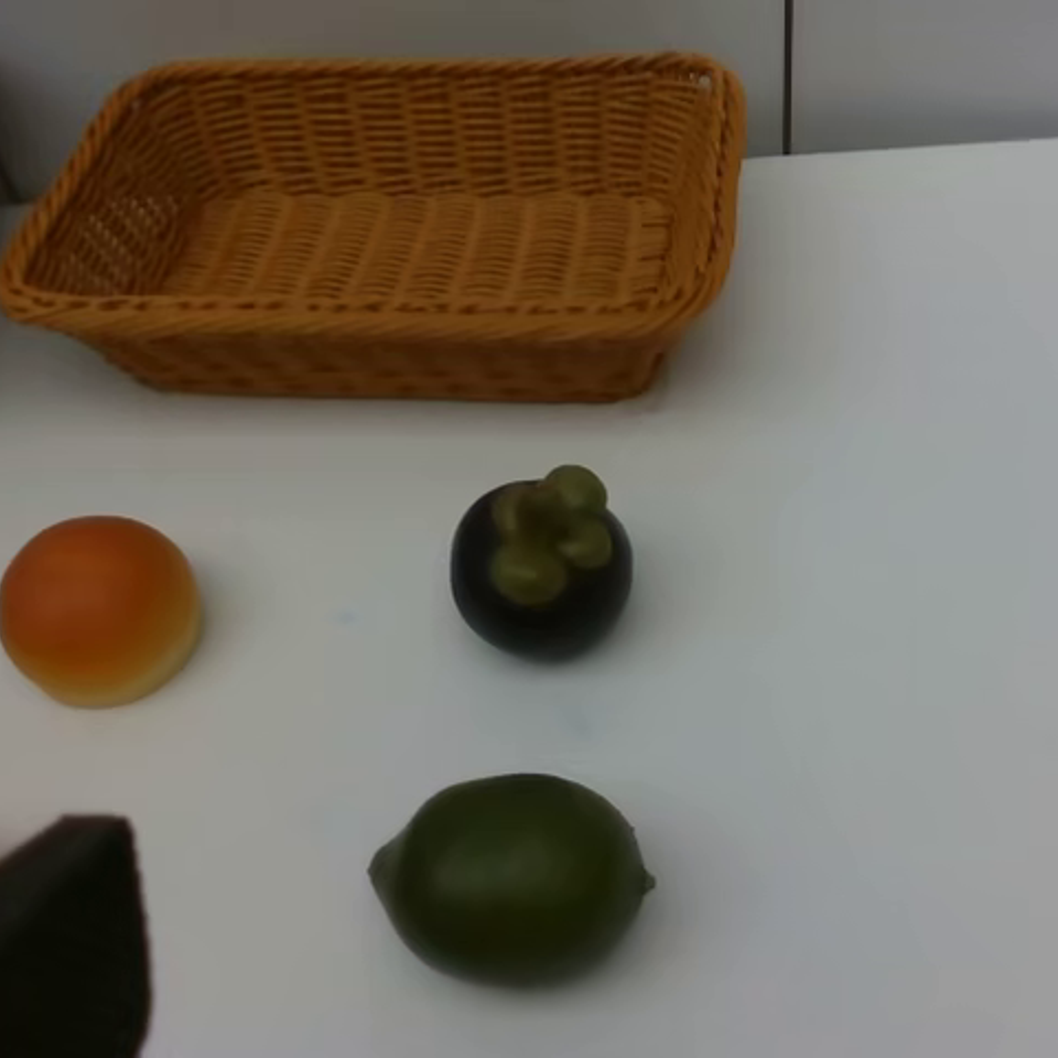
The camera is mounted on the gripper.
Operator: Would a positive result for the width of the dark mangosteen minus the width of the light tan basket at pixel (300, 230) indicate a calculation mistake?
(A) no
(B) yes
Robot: (B)
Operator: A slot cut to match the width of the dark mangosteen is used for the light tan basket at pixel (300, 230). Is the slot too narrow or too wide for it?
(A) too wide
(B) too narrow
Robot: (B)
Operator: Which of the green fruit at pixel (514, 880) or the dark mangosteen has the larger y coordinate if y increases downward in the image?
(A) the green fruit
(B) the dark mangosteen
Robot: (A)
